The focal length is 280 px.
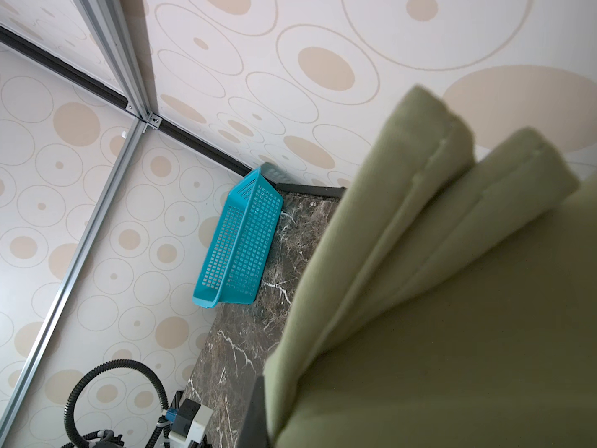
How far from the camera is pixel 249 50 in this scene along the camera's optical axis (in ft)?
0.964

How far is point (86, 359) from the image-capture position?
79.8 cm

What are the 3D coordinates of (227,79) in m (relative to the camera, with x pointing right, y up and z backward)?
(-0.097, 0.183, -0.381)

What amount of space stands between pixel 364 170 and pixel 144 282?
93.8 centimetres

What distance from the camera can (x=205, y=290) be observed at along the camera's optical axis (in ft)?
2.704

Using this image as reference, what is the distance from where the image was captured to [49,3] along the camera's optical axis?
1.309 ft

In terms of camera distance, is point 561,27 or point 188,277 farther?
point 188,277

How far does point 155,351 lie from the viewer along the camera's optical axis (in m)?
0.882

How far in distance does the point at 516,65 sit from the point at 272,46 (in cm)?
19.5

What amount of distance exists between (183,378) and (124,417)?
199mm

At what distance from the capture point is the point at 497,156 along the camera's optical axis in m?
0.071

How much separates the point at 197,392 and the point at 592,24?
931mm

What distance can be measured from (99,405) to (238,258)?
677 mm

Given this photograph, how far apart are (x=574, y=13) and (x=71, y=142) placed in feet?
3.097

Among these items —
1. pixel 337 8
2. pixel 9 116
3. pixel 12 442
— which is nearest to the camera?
pixel 337 8

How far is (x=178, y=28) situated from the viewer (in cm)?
30.9

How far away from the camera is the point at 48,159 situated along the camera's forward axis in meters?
0.705

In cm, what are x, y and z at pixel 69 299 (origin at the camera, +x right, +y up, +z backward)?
(-65.1, -20.2, -76.1)

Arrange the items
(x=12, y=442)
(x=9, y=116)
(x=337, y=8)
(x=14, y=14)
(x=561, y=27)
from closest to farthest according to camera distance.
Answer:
1. (x=561, y=27)
2. (x=337, y=8)
3. (x=14, y=14)
4. (x=9, y=116)
5. (x=12, y=442)

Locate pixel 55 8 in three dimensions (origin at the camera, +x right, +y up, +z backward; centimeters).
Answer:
(-36.5, 30.2, -40.7)

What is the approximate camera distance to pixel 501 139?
0.815 ft

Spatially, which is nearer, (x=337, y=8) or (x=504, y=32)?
(x=504, y=32)

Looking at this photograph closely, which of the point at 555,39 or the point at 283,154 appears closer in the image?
the point at 555,39
